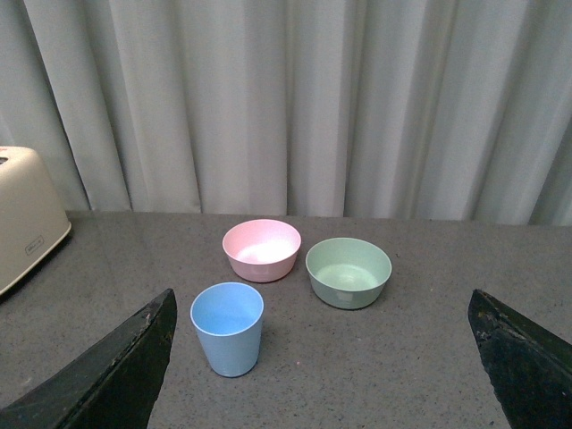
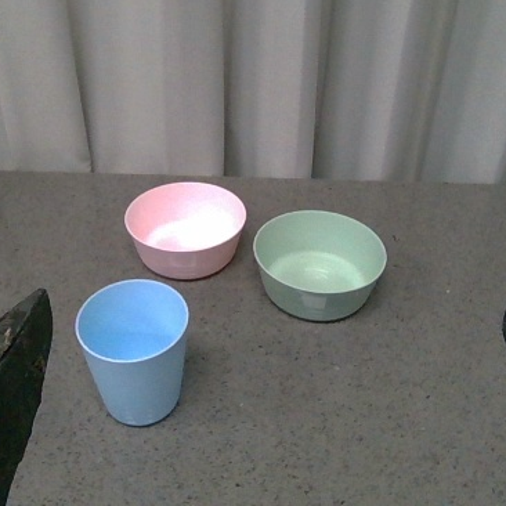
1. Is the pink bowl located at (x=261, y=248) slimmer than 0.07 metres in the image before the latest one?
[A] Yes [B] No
B
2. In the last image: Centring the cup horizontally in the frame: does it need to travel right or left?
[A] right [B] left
A
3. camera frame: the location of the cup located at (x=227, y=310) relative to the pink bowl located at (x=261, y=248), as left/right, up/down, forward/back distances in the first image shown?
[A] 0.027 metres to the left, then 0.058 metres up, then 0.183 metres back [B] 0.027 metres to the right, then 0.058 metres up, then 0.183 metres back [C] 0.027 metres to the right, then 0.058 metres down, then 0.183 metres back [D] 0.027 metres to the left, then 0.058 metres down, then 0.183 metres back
D
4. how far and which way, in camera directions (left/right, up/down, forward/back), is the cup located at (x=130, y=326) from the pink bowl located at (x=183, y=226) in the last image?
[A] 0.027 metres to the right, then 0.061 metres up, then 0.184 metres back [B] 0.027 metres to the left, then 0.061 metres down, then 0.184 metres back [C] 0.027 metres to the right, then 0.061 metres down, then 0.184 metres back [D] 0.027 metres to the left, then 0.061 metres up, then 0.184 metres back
B
